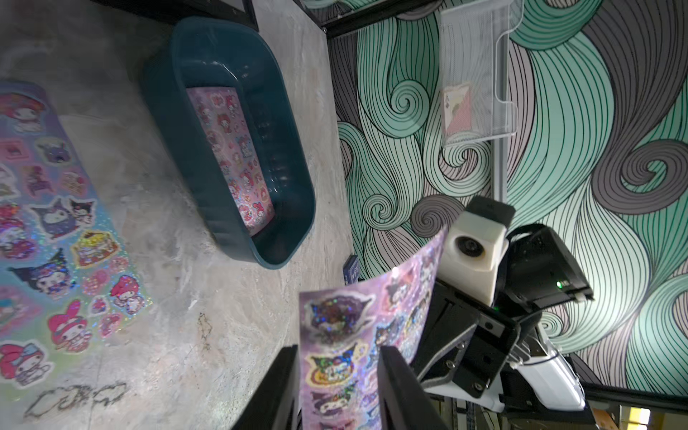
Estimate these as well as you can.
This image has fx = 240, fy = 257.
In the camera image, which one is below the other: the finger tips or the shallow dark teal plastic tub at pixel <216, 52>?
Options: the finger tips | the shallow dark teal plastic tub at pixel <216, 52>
the finger tips
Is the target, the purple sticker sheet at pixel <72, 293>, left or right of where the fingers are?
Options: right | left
left
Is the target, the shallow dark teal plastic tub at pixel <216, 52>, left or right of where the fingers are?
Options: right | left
left
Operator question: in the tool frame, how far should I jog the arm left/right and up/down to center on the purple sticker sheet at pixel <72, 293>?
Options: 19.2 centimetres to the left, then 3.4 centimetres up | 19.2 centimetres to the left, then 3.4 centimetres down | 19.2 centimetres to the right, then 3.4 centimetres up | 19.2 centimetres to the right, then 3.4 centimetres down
19.2 centimetres to the left, then 3.4 centimetres down
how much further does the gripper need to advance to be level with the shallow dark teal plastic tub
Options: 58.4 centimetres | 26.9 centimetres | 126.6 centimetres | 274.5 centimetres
26.9 centimetres
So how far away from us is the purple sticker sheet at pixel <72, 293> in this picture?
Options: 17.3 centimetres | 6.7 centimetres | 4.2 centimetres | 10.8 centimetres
17.3 centimetres
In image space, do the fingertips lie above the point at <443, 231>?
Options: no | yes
no
